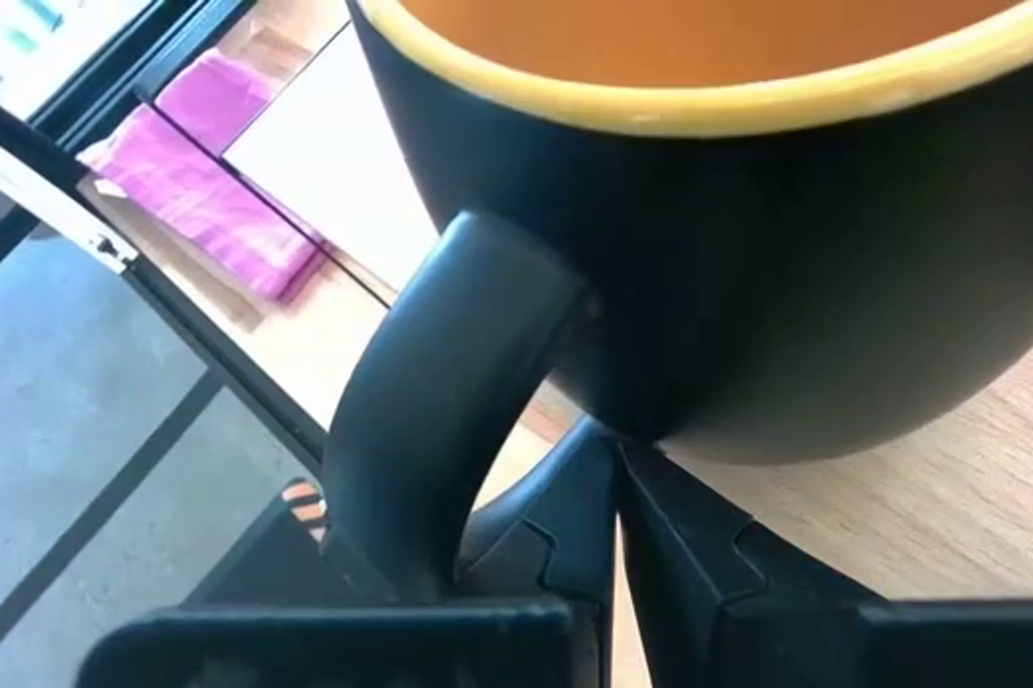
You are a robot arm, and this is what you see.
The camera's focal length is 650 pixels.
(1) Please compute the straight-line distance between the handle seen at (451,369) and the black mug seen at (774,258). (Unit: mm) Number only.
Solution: 35
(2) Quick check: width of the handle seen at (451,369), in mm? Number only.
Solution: 18
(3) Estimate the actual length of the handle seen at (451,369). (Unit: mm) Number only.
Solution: 42
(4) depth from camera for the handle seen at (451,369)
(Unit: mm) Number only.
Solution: 67
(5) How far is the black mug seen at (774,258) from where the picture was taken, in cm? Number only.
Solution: 6
